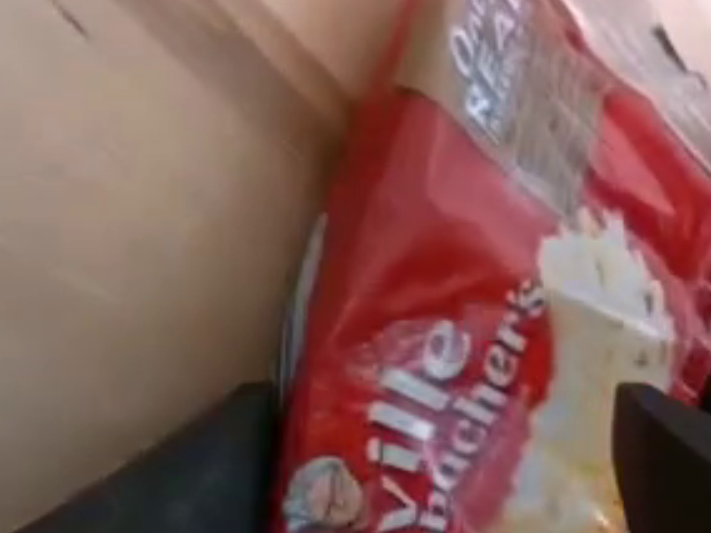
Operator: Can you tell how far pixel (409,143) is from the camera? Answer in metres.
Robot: I'd estimate 0.103 m.
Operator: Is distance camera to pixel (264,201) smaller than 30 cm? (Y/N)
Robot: Y.
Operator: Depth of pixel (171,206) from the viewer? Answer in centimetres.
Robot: Depth: 10.5 cm.
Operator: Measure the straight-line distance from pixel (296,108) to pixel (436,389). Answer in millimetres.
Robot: Around 44 mm.
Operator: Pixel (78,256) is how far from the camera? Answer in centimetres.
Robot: Somewhere near 9.8 cm.
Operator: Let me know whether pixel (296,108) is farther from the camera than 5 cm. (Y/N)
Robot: Y.
